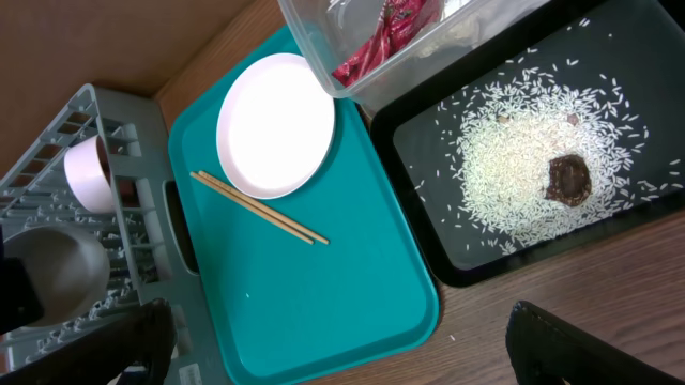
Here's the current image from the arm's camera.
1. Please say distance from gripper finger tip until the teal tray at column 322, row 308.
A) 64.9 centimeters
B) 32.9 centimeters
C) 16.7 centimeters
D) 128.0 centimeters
B)
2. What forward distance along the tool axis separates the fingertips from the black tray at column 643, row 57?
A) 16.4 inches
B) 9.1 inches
B)
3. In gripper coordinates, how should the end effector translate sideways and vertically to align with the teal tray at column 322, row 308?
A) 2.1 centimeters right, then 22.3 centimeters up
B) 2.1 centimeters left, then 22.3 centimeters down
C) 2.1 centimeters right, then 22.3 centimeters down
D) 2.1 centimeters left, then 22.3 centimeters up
B)
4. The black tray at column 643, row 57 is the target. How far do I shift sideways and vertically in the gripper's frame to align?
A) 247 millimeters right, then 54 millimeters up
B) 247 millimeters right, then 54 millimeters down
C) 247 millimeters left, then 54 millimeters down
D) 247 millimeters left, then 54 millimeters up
A)
